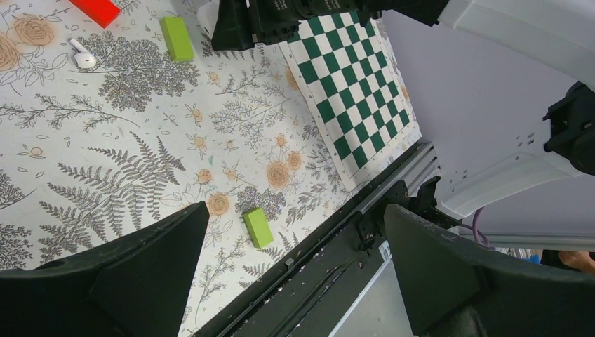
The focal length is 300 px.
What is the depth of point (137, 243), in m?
0.09
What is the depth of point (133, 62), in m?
0.34
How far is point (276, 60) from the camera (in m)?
0.48
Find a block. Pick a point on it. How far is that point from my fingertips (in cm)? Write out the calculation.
Where the fingertips would meet: pixel (294, 209), depth ≈ 14.9 cm
Block: pixel (176, 35), depth ≈ 36.2 cm
Ahead = object depth − fingertip depth = 36.2 − 14.9 = 21.3 cm
Right of the fingertips ≈ -14.6 cm
Down from the fingertips ≈ -18.3 cm
Distance = √(ahead² + right² + down²) = √(21.3² + (-14.6)² + (-18.3)²) = 31.7 cm
